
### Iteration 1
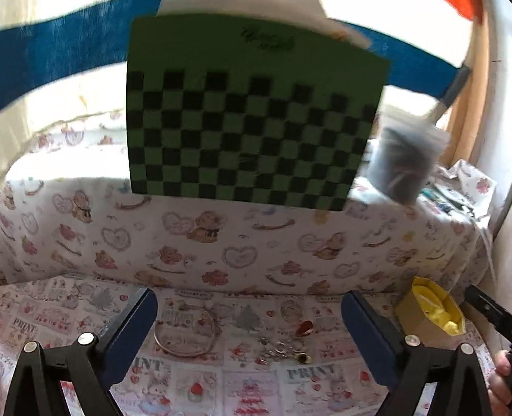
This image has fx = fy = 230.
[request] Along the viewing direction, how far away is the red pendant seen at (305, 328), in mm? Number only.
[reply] 232
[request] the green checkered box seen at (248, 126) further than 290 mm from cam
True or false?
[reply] false
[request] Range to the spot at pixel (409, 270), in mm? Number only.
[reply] 285
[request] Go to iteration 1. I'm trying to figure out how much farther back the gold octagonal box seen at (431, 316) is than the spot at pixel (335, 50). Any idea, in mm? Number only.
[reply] 89
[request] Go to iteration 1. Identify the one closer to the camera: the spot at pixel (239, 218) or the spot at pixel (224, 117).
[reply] spot at pixel (224, 117)

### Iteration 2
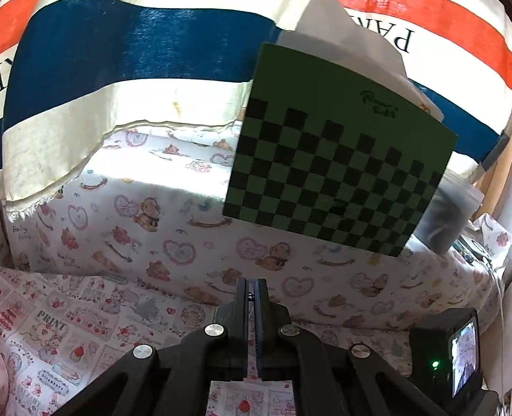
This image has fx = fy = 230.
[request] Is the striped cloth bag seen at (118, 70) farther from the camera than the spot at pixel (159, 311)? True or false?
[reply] false
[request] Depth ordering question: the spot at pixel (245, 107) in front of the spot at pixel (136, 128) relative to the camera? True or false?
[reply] true

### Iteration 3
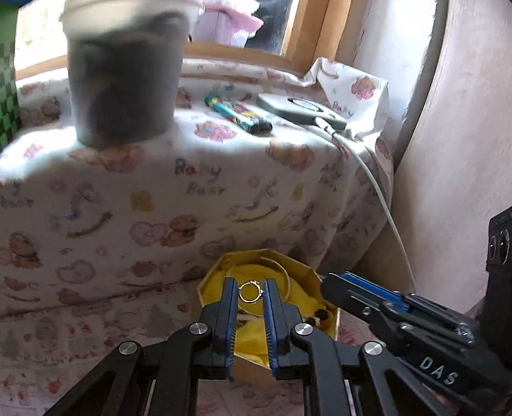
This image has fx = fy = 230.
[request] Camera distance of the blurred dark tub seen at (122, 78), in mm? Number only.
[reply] 99
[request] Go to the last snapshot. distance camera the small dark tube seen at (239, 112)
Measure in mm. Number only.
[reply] 179
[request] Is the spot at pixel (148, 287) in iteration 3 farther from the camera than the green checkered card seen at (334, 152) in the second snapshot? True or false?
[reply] true
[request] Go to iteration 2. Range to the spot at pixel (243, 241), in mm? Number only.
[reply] 217
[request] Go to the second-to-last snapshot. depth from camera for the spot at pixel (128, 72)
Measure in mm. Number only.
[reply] 137
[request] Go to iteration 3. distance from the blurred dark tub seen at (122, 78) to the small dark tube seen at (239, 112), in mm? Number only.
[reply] 101
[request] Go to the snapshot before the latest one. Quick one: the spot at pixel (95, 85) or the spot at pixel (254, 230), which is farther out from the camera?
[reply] spot at pixel (254, 230)
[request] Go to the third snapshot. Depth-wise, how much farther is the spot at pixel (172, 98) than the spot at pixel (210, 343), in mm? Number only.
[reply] 69
